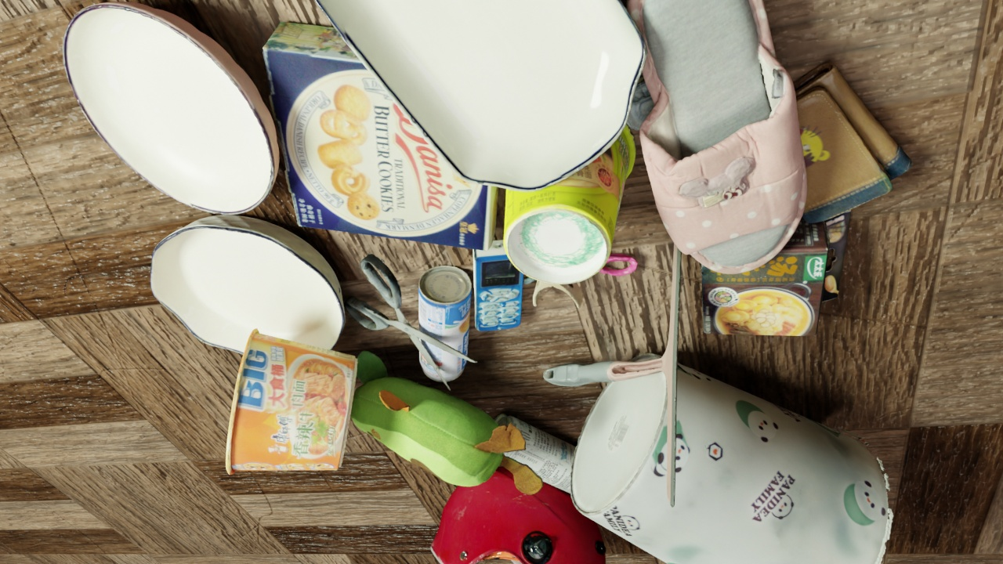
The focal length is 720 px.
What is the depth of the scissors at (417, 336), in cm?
73.9
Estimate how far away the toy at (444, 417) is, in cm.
80.3
